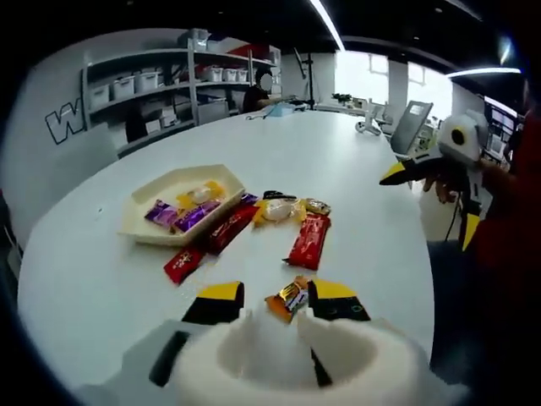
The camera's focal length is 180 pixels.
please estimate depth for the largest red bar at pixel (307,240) about 18.1 centimetres
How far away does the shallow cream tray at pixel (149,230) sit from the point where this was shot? about 21.4 centimetres
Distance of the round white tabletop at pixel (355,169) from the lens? about 36.5 centimetres
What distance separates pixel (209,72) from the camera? about 207.6 centimetres
